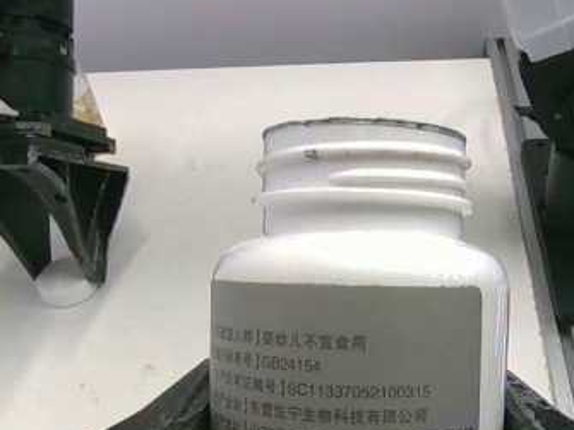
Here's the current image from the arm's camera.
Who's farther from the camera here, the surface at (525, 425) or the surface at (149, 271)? surface at (149, 271)
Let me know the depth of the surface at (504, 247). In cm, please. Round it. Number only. 45
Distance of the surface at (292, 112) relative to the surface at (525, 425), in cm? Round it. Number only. 55
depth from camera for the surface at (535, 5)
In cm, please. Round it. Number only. 35
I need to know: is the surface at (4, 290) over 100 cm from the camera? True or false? False
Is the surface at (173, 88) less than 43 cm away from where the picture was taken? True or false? False
